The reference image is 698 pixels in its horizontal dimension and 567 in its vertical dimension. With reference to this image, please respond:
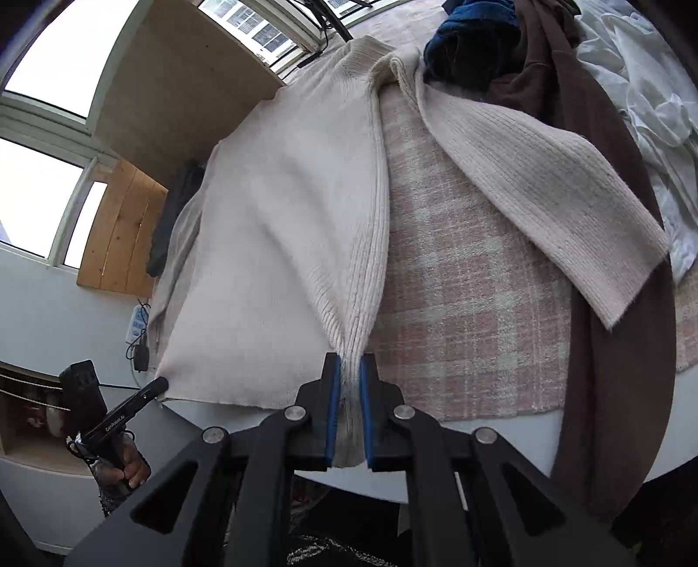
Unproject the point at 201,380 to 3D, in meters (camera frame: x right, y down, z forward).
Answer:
(-0.157, 0.095, 0.243)

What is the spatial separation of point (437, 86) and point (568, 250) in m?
0.210

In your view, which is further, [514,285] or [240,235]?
[240,235]

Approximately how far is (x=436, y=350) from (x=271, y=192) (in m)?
0.239

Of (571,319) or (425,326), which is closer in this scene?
(571,319)

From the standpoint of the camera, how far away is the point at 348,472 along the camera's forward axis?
0.604 ft

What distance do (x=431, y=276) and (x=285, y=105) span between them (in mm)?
381

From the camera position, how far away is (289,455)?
66 mm

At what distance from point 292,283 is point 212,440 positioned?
167mm

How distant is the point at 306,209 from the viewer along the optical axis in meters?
0.234

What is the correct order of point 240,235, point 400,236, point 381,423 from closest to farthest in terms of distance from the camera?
point 381,423 → point 400,236 → point 240,235

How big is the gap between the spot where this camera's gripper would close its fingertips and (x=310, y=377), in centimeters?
6.5

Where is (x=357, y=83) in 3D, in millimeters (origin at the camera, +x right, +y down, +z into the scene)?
(10, -257, 260)

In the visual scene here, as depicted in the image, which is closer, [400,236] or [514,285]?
[514,285]

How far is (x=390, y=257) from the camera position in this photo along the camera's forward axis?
0.215m

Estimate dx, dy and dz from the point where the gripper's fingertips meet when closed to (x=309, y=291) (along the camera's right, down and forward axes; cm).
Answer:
(-3.0, -3.7, 6.0)

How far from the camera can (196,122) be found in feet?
1.649

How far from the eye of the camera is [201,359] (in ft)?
0.804

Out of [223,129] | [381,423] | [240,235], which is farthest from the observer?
[223,129]

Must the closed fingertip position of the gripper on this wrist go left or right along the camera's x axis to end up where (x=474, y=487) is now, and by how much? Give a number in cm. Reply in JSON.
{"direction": "right", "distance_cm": 3.4}

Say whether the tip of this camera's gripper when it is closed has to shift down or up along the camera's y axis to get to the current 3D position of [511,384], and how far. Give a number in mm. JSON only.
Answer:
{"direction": "down", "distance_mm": 23}

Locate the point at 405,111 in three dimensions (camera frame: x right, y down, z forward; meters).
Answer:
(0.059, -0.196, 0.240)

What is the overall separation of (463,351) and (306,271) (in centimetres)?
12.7

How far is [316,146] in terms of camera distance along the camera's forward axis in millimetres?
262

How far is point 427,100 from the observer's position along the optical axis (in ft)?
0.614

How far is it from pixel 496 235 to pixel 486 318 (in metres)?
0.060

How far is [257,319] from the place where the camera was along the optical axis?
234mm
